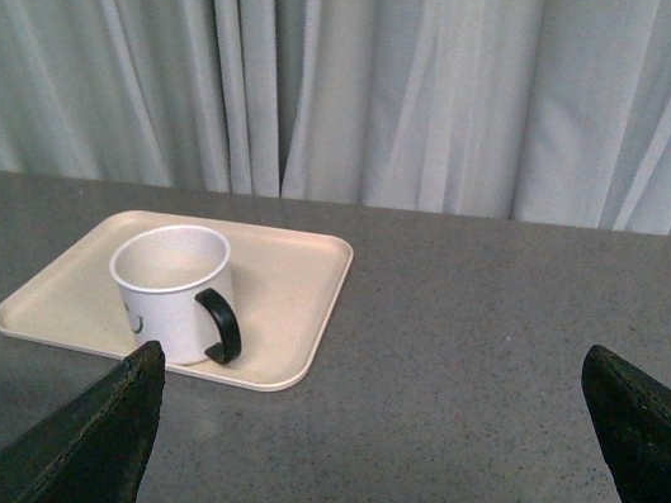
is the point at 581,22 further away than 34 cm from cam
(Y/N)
Y.
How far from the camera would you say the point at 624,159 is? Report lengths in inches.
The depth is 20.8 in.
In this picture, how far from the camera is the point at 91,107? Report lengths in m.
Depth: 0.680 m.
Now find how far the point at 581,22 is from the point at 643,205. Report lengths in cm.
About 21.9 cm apart.
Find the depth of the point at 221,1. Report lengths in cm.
53.5 cm or so.
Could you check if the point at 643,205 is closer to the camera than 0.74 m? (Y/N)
Y.
